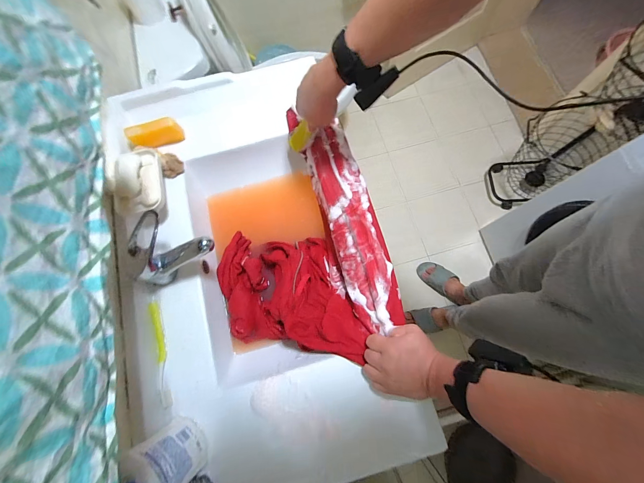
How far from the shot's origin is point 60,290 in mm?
203

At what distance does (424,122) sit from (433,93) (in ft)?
0.502

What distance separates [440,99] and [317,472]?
168.7cm

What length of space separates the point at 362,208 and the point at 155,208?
1.273 ft

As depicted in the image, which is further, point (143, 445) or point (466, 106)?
point (466, 106)

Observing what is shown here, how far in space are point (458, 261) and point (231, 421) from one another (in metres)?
1.238

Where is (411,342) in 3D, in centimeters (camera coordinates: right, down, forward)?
(14.0, 15.9, 43.6)

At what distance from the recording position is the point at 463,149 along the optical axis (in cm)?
151.3

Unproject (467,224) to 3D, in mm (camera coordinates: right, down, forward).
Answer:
(755, -86, 1439)

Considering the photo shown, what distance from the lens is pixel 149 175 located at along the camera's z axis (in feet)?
1.764

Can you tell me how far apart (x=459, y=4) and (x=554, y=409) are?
42.5 centimetres

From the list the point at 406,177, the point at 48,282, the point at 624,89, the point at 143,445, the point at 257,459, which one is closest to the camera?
the point at 48,282

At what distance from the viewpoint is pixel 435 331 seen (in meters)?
1.257

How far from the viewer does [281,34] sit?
1.359 metres

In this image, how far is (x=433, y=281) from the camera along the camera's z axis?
1263 millimetres

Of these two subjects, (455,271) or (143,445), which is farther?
(455,271)

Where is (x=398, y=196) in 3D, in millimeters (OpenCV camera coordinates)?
(409, -242, 1470)

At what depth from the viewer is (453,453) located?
108.6cm

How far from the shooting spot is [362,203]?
538 mm

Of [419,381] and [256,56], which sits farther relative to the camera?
[256,56]

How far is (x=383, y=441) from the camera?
1.456 feet

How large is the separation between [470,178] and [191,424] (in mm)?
1585

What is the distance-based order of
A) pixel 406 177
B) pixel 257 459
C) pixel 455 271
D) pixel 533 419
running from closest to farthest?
pixel 533 419 → pixel 257 459 → pixel 455 271 → pixel 406 177
